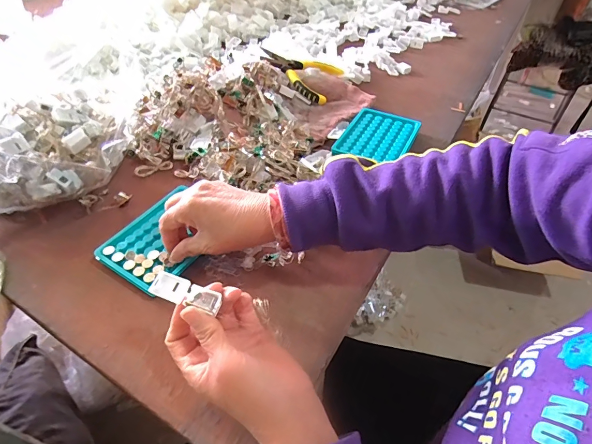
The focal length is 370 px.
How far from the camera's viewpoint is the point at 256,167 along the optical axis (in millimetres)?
485

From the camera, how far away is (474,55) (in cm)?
81.3

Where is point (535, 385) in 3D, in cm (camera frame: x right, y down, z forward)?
(15.0, 10.3, 23.1)

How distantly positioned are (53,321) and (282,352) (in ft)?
0.746

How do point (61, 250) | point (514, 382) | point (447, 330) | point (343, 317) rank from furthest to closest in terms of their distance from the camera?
point (447, 330)
point (61, 250)
point (343, 317)
point (514, 382)

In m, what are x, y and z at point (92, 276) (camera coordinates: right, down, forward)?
(-0.214, 0.058, 0.388)

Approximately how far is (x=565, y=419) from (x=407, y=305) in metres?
1.014

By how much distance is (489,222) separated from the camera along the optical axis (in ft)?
1.007

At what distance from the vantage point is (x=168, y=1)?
819 mm

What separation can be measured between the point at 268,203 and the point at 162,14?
2.201ft

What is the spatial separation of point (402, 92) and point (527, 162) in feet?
1.414

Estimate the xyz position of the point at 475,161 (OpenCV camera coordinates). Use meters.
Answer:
(0.149, -0.050, 0.305)

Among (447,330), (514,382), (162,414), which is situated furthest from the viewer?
(447,330)

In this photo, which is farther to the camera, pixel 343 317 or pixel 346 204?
pixel 343 317

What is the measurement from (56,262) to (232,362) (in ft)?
0.871

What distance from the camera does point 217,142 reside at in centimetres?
50.3

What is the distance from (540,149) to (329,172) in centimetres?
16.3

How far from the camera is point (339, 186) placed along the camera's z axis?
319 millimetres

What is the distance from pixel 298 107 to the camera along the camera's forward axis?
599mm

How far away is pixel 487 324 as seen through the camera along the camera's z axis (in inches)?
46.23

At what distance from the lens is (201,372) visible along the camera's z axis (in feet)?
0.918

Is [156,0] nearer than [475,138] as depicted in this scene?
Yes
